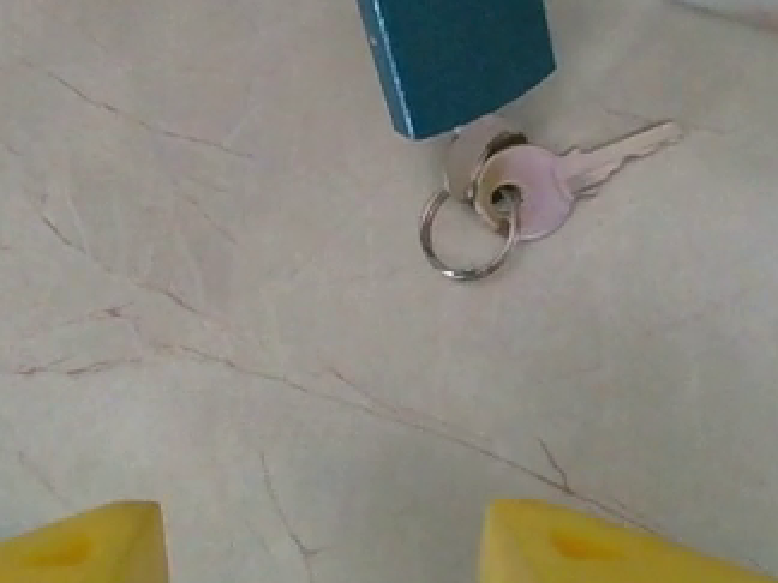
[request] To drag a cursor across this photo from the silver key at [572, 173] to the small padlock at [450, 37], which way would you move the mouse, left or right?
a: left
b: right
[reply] a
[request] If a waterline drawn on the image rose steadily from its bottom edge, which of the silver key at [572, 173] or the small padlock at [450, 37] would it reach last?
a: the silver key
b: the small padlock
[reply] b
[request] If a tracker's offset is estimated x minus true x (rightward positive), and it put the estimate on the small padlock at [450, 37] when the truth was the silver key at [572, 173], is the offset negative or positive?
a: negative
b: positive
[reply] a
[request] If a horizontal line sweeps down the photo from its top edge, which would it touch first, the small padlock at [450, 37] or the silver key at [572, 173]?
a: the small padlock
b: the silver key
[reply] a
